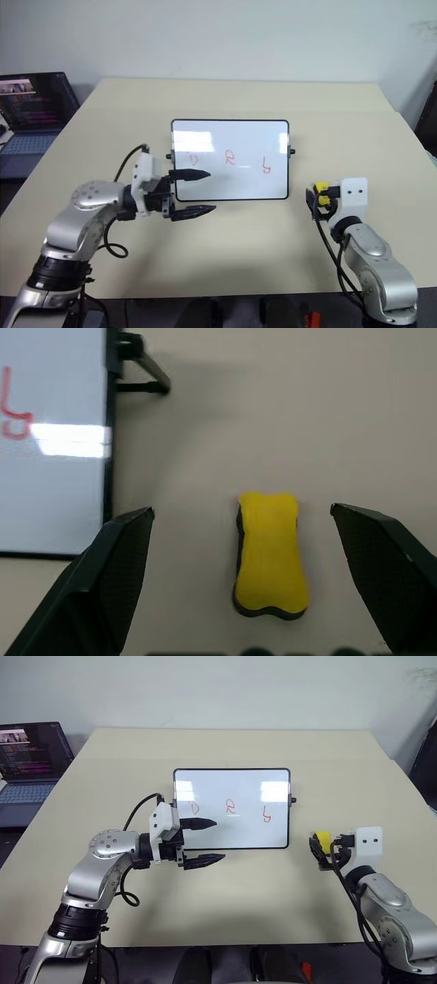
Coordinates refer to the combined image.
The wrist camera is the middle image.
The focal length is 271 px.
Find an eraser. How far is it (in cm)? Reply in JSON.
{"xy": [268, 554], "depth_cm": 14.8}
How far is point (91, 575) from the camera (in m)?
0.060
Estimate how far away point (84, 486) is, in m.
0.158
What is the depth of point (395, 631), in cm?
6.8
